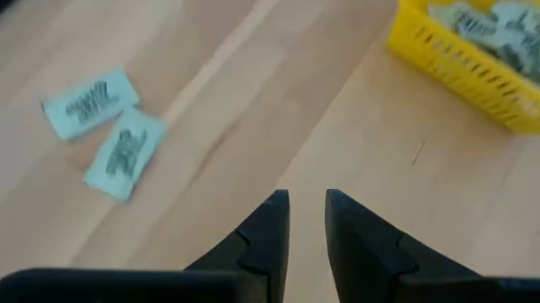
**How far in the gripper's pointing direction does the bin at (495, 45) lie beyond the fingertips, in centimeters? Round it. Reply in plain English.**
Moving straight along its axis, the tool tip reaches the level of the bin at (495, 45) after 16cm.

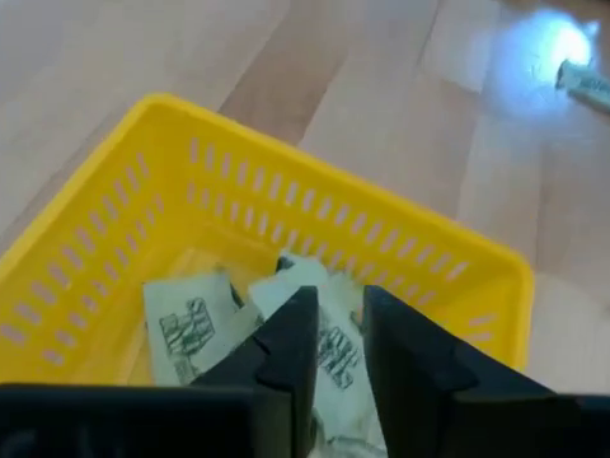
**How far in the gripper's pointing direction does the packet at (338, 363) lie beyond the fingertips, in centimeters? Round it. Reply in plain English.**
Moving straight along its axis, the tool tip reaches the level of the packet at (338, 363) after 2cm.

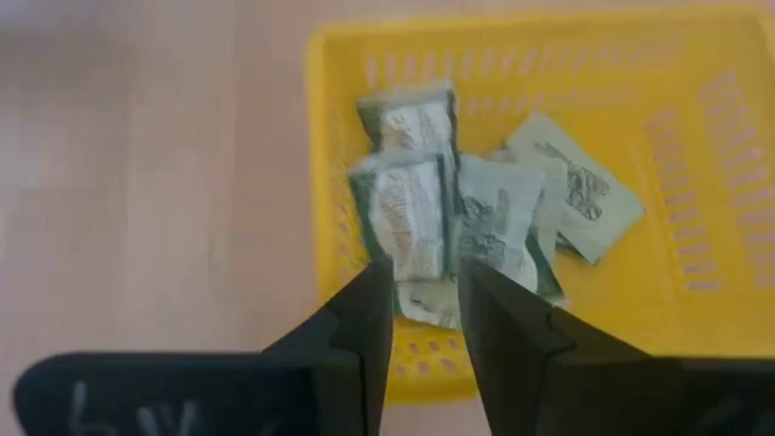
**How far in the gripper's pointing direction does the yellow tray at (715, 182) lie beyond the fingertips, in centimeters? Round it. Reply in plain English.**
Moving straight along its axis, the tool tip reaches the level of the yellow tray at (715, 182) after 4cm.

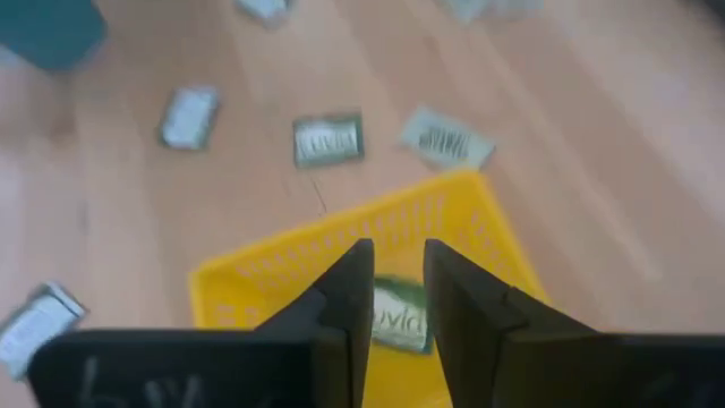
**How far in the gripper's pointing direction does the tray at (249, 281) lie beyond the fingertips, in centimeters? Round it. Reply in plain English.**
Moving straight along its axis, the tool tip reaches the level of the tray at (249, 281) after 8cm.

